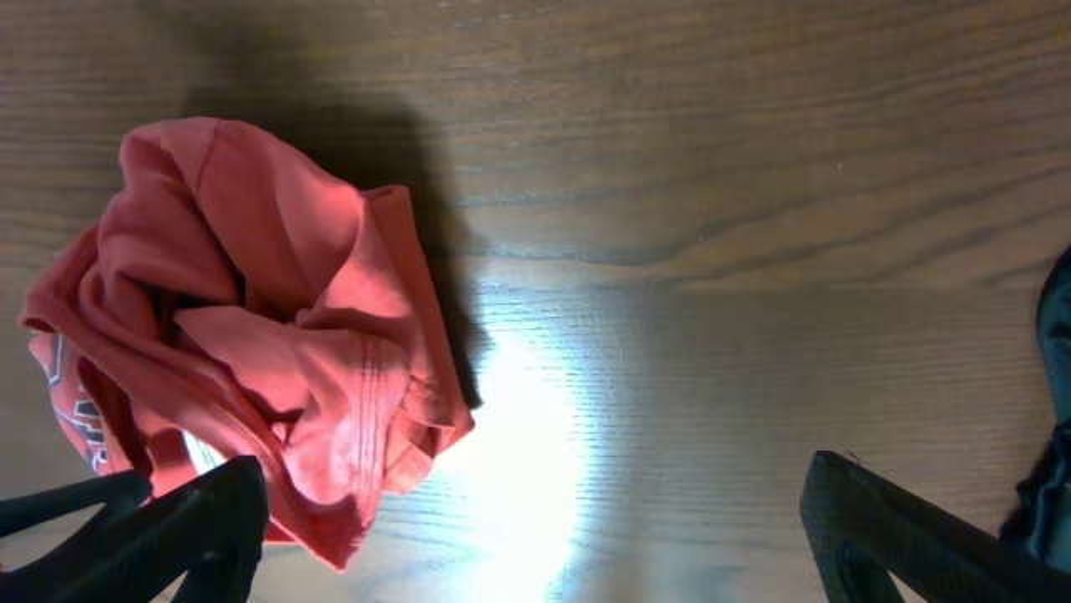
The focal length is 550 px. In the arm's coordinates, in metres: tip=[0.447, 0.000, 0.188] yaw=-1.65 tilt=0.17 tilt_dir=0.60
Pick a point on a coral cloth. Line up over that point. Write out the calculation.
Coral cloth: at (231, 317)
Going straight down, the gripper lands at: (573, 255)
Offset right in the picture ≈ -0.149 m
Offset up in the picture ≈ -0.018 m
Picture right, in the arm's axes = (cos(yaw), sin(yaw)) = (cos(-1.65), sin(-1.65)) = (-0.079, -0.997)
Picture up, in the arm's axes = (-sin(yaw), cos(yaw)) = (0.997, -0.079)
Move = offset right × picture right + offset up × picture up = -0.149 × (-0.079, -0.997) + (-0.018) × (0.997, -0.079) = (-0.006, 0.150) m
New position = tip + move = (0.447, 0.000) + (-0.006, 0.150) = (0.441, 0.150) m
Length of the move = √((-0.006)² + 0.150²) = 0.150 m
Lined up already (within 0.02 m)? 0.150 ≥ 0.02, so no
